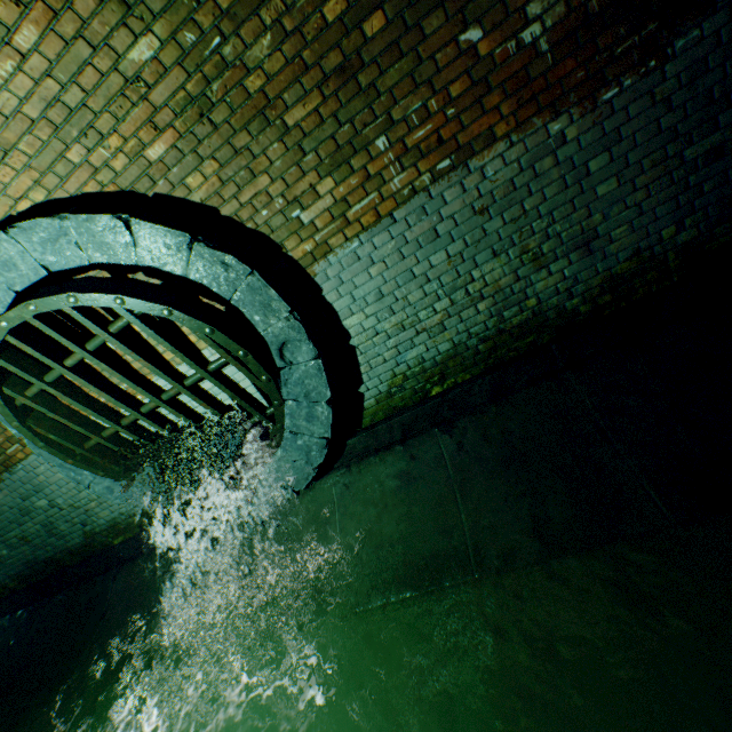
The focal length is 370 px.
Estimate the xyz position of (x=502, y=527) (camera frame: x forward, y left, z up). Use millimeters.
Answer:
(2725, -1017, -1205)

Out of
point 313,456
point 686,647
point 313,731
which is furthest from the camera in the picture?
point 313,456

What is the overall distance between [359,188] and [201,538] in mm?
4359

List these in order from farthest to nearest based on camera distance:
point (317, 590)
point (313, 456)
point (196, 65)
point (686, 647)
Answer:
point (313, 456), point (317, 590), point (196, 65), point (686, 647)

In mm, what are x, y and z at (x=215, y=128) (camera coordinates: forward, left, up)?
(2494, 1025, 1617)

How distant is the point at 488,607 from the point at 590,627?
2.00ft

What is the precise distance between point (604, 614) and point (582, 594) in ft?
0.48

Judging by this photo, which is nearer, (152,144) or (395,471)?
(152,144)

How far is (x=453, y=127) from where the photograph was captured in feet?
8.28

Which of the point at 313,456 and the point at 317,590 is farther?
the point at 313,456

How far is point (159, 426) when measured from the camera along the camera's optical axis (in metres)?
3.60

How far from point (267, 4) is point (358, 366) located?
8.40 ft

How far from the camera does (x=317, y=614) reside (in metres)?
3.06

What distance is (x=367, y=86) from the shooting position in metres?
2.40

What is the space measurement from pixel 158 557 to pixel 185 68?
207 inches

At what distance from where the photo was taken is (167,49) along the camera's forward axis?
215 centimetres

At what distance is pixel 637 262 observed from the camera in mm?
2879

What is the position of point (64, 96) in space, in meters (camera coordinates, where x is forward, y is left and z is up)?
(2.21, 1.82, 1.63)

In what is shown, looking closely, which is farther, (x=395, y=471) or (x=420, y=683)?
(x=395, y=471)

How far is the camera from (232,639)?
11.0ft

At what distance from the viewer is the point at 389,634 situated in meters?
2.72

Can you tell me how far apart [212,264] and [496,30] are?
243 cm

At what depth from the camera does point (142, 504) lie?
4270 mm
